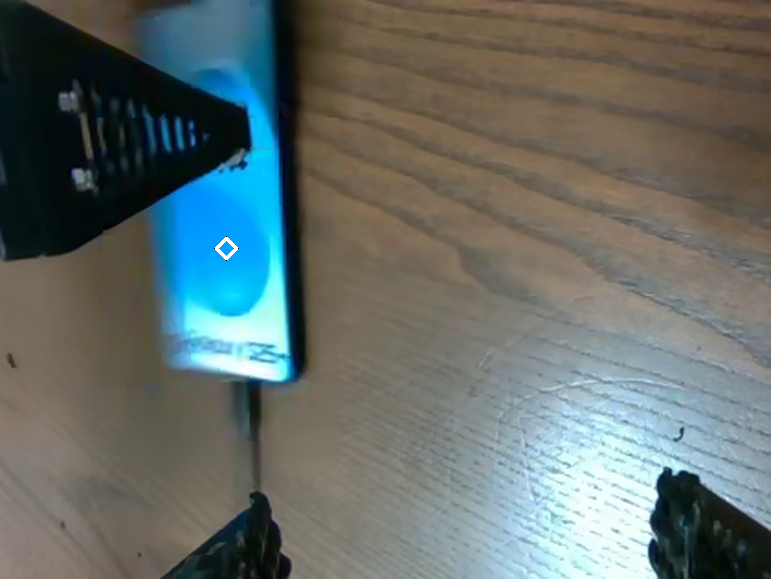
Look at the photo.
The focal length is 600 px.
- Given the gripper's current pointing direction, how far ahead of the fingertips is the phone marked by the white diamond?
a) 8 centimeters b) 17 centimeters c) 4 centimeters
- b
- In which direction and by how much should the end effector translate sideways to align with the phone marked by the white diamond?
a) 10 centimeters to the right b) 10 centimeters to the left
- b
